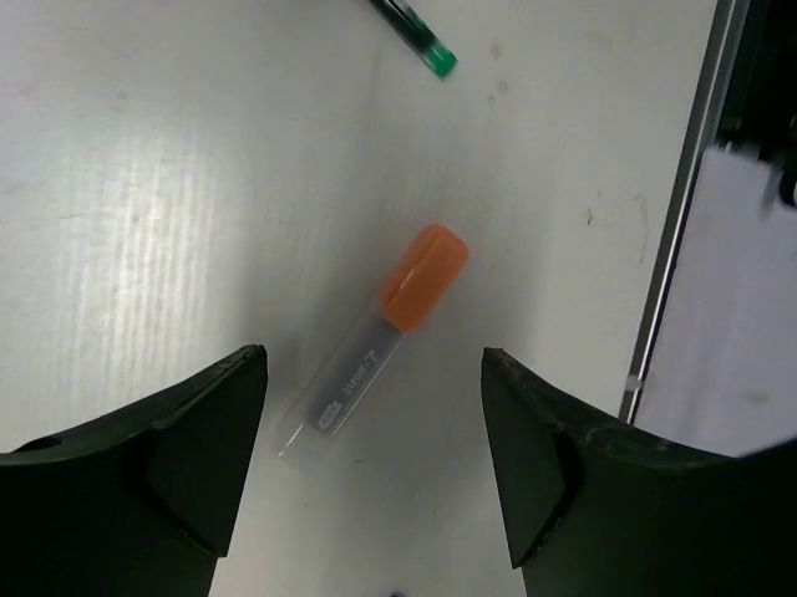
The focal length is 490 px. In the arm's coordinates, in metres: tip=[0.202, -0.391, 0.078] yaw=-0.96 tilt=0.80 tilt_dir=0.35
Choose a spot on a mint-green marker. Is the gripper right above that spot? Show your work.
Mint-green marker: at (419, 30)
Spot straight below the gripper: (339, 325)
Gap right in the image: about 0.032 m
Gap up in the image: about 0.121 m
Image right, in the arm's axes = (cos(yaw), sin(yaw)) = (cos(-0.96), sin(-0.96)) = (0.574, -0.819)
Image up, in the arm's axes = (-sin(yaw), cos(yaw)) = (0.819, 0.574)
Move = gap right * image right + gap up * image up = 0.032 * (0.574, -0.819) + 0.121 * (0.819, 0.574) = (0.117, 0.043) m
Target = tip + move = (0.202, -0.391) + (0.117, 0.043) = (0.319, -0.348) m
Length of the move = sqrt(0.117^2 + 0.043^2) = 0.125 m
Lined up (within 0.02 m)? 0.125 >= 0.02, so no
